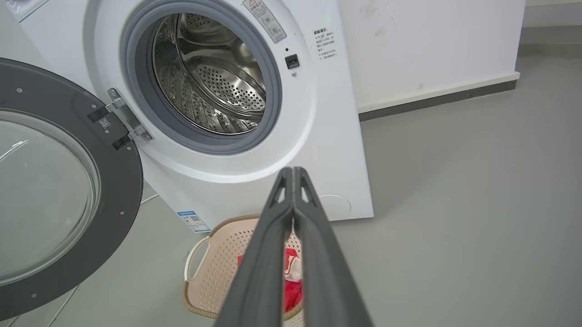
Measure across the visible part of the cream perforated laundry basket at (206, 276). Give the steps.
True size ≈ 23.0 cm
Edge pixels: (191, 312), (231, 218)
Apparent size = sqrt((231 - 191)^2 + (312 - 218)^2) = 102 px
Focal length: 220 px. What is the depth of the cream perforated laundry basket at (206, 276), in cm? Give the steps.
Distance from the camera = focal length * true size / apparent size = 220 * 23.0 / 102 = 49.6 cm
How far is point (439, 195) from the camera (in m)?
0.644
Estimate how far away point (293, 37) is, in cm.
38.3
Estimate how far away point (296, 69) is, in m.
0.416
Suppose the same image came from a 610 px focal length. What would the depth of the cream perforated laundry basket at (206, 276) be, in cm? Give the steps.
Distance from the camera = focal length * true size / apparent size = 610 * 23.0 / 102 = 137.5 cm
